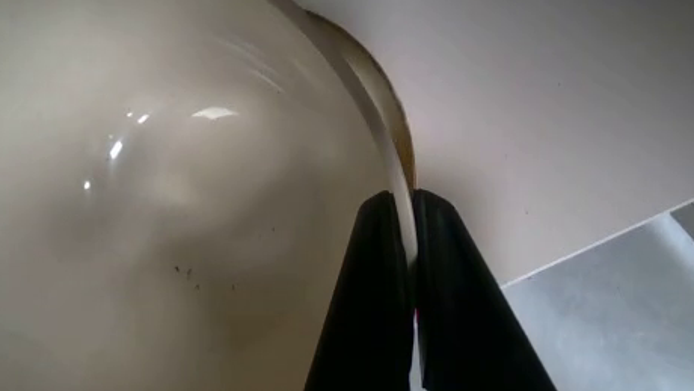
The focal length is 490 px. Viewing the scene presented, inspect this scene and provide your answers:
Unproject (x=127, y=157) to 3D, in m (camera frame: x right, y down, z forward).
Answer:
(-0.077, -0.013, 0.178)

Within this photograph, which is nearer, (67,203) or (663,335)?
(67,203)

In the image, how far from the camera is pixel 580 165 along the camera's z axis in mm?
178

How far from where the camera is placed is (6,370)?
0.521ft

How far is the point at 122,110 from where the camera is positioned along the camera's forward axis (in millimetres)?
173

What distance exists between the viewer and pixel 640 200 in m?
0.17

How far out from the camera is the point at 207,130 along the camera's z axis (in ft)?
0.58

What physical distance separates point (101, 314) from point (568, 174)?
0.17 m

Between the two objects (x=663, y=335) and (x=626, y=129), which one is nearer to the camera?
(x=626, y=129)

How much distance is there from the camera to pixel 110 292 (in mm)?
175

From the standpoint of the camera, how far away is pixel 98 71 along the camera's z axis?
16.2cm

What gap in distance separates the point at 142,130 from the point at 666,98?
18.5 centimetres

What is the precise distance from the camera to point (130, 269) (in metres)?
0.18

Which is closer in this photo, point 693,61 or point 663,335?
point 693,61

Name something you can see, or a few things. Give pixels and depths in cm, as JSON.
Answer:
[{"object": "cream bowl", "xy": [115, 221], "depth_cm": 17.8}]

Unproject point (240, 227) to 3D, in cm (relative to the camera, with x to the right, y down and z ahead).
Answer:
(-3.8, 1.2, 17.8)

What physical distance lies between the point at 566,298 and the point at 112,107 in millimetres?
521

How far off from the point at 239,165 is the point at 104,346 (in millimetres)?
78
